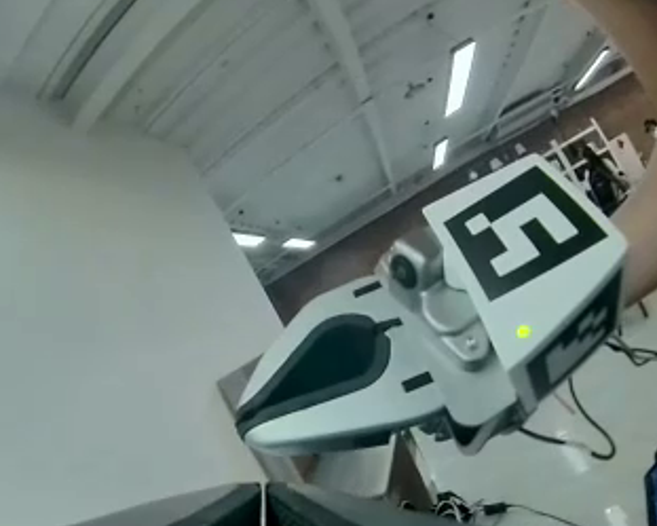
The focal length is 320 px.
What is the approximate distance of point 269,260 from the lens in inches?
196.27

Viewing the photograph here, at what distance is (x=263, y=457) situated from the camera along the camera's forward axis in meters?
1.112

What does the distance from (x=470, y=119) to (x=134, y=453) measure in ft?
17.936

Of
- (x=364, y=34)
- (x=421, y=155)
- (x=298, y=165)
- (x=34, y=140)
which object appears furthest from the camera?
(x=421, y=155)

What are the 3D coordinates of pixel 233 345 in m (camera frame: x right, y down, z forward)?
(-0.444, 0.387, 1.420)

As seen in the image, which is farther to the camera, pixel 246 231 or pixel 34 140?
pixel 246 231

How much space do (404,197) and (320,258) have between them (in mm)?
1826

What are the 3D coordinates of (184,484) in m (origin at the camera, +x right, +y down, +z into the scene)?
(-0.424, 0.686, 0.764)

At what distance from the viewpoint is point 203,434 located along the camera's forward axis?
0.957 metres

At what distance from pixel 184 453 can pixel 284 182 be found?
10.558 feet

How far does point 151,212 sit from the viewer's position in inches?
55.91

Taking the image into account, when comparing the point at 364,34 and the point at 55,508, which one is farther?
the point at 364,34

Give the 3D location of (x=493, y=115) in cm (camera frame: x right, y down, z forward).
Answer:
(256.5, -229.8, 475.6)

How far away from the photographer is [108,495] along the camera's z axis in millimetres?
546

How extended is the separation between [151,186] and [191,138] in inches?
31.12

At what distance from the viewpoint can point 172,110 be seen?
183.3 cm

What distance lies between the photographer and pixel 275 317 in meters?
1.969

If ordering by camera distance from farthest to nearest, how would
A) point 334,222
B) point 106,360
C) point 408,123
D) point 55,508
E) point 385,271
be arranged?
1. point 334,222
2. point 408,123
3. point 106,360
4. point 55,508
5. point 385,271

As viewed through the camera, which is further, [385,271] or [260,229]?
[260,229]

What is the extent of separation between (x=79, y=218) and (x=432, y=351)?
1311mm

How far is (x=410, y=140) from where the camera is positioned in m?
4.382

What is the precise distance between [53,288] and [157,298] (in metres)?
0.429

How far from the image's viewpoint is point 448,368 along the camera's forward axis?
137mm
